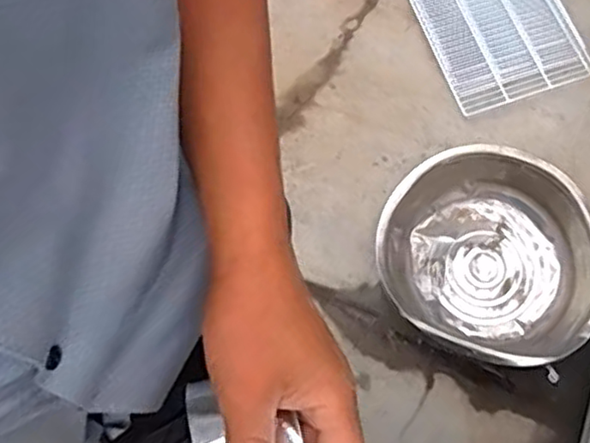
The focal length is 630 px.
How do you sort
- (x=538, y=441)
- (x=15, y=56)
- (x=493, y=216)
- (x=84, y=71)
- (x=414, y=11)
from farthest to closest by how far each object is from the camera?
1. (x=414, y=11)
2. (x=493, y=216)
3. (x=538, y=441)
4. (x=84, y=71)
5. (x=15, y=56)

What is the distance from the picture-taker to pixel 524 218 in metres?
1.389

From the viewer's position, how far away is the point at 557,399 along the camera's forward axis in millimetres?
1280

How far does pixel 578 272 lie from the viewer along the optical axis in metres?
1.233

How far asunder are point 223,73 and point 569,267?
1.092 m

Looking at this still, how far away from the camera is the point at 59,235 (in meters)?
0.316

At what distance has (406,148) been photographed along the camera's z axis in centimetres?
148.5

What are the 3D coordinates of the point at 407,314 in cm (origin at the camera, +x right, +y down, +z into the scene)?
(21.7, 16.9, 120.6)

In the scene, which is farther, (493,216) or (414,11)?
(414,11)

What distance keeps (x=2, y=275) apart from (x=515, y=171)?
119.7 cm

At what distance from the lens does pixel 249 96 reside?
387 millimetres

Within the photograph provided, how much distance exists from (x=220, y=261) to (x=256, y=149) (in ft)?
0.217

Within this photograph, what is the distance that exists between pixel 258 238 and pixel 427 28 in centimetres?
137.3

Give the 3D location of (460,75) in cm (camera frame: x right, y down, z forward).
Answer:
(42.6, -37.0, 154.4)

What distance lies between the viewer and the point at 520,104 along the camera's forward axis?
1486 millimetres

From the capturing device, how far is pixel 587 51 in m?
1.508

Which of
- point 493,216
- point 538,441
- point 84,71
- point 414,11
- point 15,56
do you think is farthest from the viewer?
point 414,11

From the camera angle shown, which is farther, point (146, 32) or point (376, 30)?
point (376, 30)

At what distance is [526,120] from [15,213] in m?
1.395

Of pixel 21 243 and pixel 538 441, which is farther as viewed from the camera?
pixel 538 441

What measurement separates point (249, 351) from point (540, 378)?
3.633 ft

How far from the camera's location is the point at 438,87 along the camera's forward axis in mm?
1542

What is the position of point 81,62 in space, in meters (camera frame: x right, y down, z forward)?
(-0.086, -0.068, 0.280)
